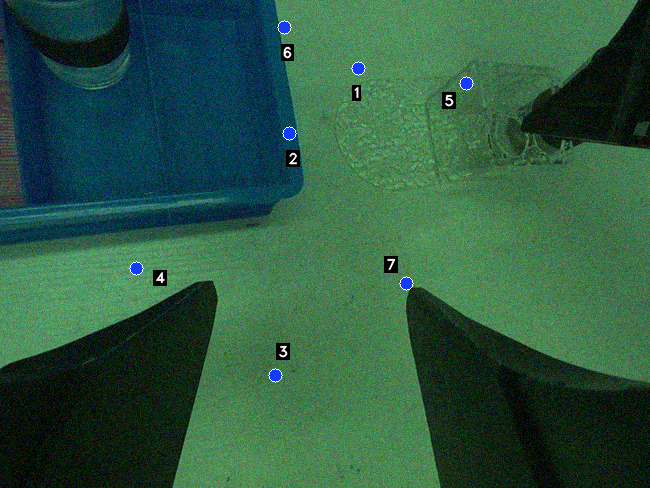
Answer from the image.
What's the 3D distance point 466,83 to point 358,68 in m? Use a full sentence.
From point 466,83 to point 358,68 it is 0.109 m.
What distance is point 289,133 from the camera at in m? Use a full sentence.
The range from the camera to point 289,133 is 0.284 m.
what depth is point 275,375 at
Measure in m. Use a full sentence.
Looking through the camera, point 275,375 is about 0.341 m away.
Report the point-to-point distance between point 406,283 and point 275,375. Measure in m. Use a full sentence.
Point 275,375 lies at a distance from point 406,283 of about 0.153 m.
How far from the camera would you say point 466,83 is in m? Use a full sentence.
The estimated depth of point 466,83 from the camera is 0.384 m.
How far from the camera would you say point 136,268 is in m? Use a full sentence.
Measured from the camera, point 136,268 is 0.316 m away.
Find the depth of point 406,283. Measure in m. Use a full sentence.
The picture puts point 406,283 at a depth of 0.394 m.
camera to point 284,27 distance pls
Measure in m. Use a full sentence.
Point 284,27 is at a depth of 0.385 m.
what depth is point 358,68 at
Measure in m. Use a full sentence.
The distance from the camera to point 358,68 is 0.407 m.
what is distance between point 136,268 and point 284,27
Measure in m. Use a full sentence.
The vector from point 136,268 to point 284,27 has a length of 0.265 m.
